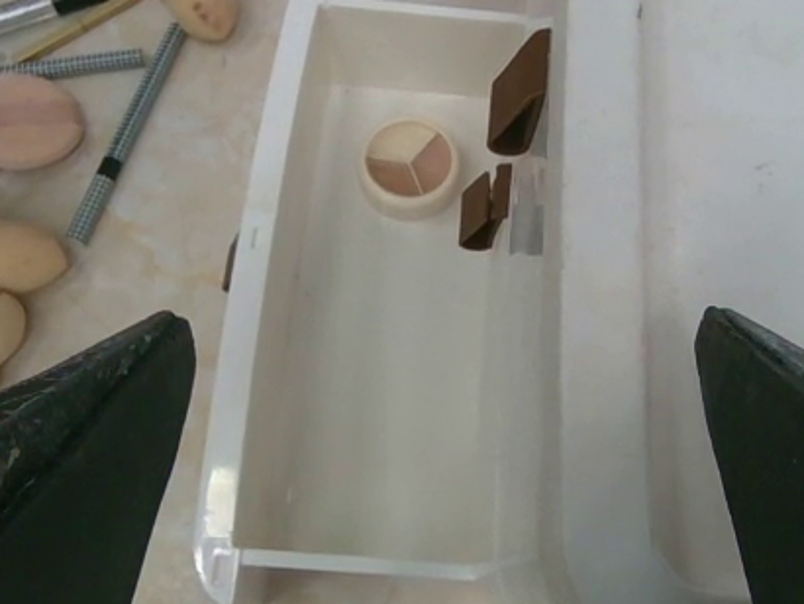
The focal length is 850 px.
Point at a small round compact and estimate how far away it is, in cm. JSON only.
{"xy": [412, 163], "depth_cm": 41.5}
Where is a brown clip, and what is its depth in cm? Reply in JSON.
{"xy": [520, 81], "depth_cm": 22.5}
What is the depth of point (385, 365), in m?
0.397
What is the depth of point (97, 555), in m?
0.108
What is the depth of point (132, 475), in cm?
12.0
